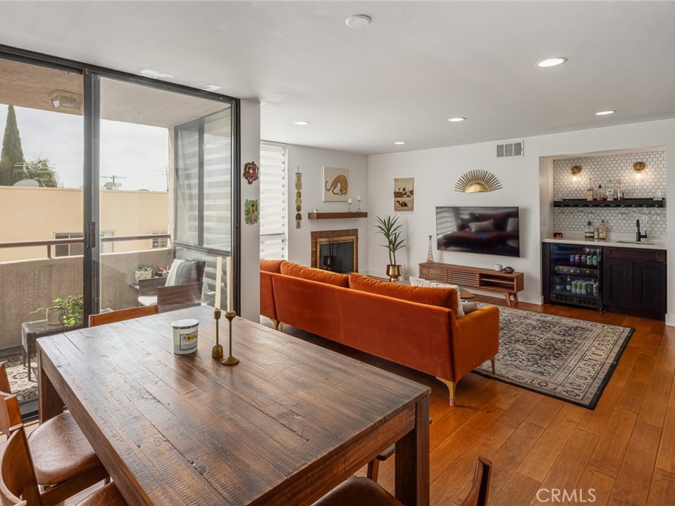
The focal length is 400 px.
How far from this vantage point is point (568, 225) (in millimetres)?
6170

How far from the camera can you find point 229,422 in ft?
3.83

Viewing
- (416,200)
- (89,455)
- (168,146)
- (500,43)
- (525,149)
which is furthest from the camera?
(416,200)

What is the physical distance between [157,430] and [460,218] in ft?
19.9

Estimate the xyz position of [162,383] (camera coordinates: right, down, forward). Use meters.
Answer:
(-0.64, 0.48, 1.42)

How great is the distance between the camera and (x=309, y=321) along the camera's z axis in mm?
4007

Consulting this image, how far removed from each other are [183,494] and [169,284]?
2702 mm

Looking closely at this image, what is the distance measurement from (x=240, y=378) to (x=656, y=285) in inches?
216

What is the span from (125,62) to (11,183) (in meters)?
1.14

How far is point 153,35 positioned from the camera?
2.33 metres

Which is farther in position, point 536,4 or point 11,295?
point 11,295

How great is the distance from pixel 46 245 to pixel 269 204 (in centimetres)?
350

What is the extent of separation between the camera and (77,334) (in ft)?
6.44

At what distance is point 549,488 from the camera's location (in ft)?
6.83

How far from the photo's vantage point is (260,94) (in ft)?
11.7

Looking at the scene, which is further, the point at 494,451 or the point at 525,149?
the point at 525,149

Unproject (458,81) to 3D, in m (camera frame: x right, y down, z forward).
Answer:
(0.98, -1.40, 3.26)

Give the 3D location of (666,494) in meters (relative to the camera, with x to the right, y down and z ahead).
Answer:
(1.64, 1.21, 2.05)

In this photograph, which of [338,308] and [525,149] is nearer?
[338,308]

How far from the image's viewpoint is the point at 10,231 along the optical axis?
2654 millimetres

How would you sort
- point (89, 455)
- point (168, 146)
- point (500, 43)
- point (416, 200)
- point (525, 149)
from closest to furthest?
1. point (89, 455)
2. point (500, 43)
3. point (168, 146)
4. point (525, 149)
5. point (416, 200)

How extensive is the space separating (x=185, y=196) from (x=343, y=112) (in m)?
1.94

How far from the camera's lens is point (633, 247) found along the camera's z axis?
16.8 feet
